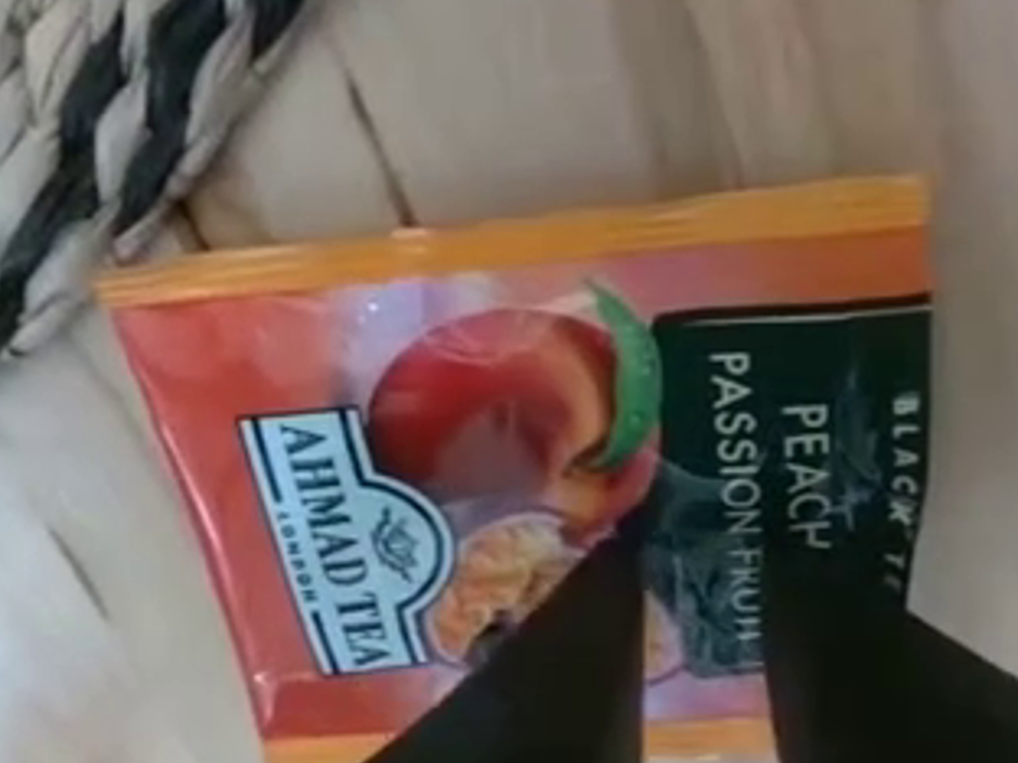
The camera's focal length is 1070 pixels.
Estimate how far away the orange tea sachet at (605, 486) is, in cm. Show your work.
True size ~ 6.7 cm
Endpoints: (196, 534), (925, 449)
Size in the image = sqrt((925 - 196)**2 + (534 - 449)**2) = 734 px
Depth = focal length * true size / size in the image = 1070 * 6.7 / 734 = 9.8 cm
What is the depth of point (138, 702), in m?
0.124
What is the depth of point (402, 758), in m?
0.063
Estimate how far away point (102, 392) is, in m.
0.105
